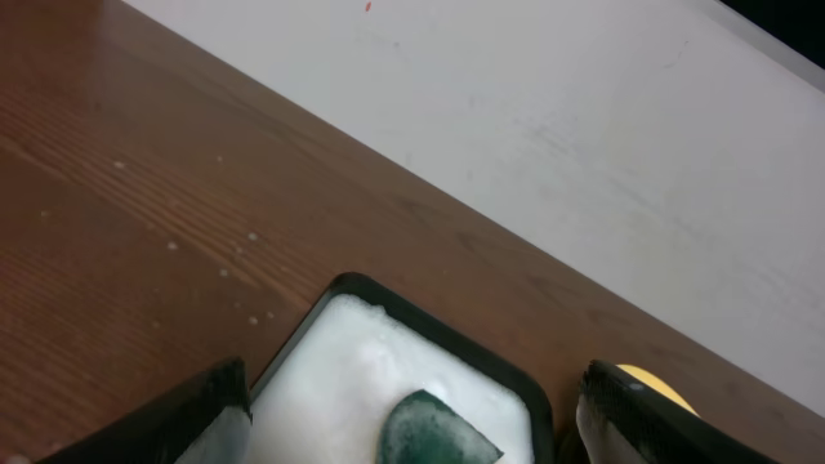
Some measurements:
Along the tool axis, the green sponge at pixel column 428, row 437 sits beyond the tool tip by 9.7cm.
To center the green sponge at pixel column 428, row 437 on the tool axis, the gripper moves 0.8cm to the right and 14.3cm down.
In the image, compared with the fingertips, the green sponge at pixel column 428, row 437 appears lower.
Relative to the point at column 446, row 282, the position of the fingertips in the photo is lower.
